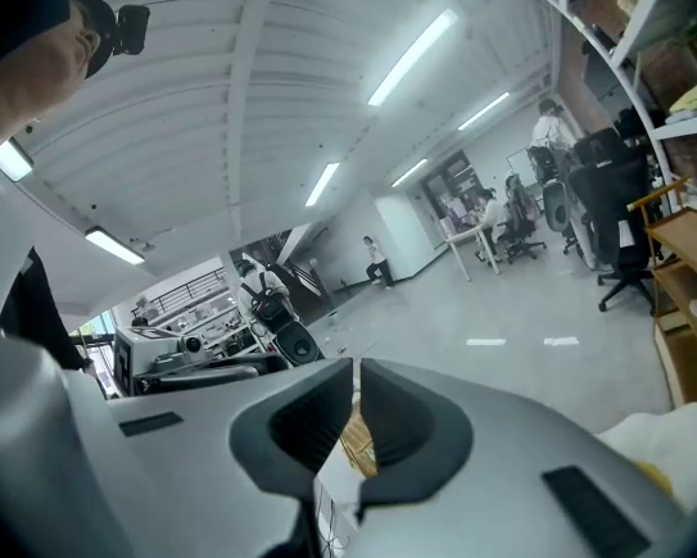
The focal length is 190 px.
Operator: Which of the spot at pixel 457,118 and the spot at pixel 519,287 is at the greater distance from the camera?
Robot: The farther one is the spot at pixel 457,118.
Operator: Give the depth of the spot at pixel 213,125 relative to the camera. No need to be exact.
Robot: Around 1.5 m.
Operator: How much is the distance from the spot at pixel 519,287 to the spot at pixel 528,162? No need to be exact.
Robot: The distance is about 3.5 m.
Operator: What's the depth of the spot at pixel 528,162 in this frame? No need to be exact.
Robot: Around 2.8 m.
Operator: Is the spot at pixel 473,277 or is the spot at pixel 537,268 the farther one from the camera?
Robot: My answer is the spot at pixel 473,277.
Operator: So how far away from us is the spot at pixel 223,191 in this picture? No need to be exact.
Robot: The depth is 2.8 m.
